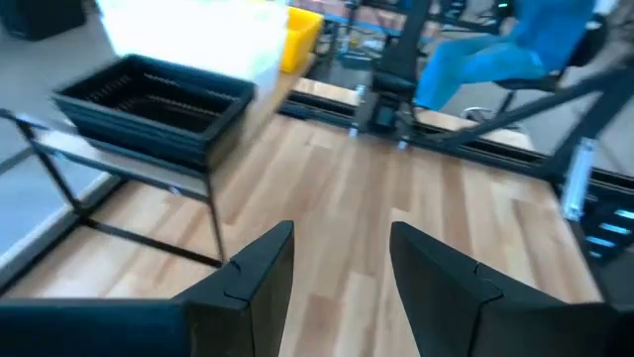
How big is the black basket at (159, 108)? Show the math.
True size ≈ 16.4 cm
Opposite edges: (63, 89), (239, 130)
Apparent size = sqrt((239 - 63)^2 + (130 - 89)^2) = 181 px
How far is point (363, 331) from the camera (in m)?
0.381
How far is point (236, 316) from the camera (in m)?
0.049
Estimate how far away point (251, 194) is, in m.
0.520
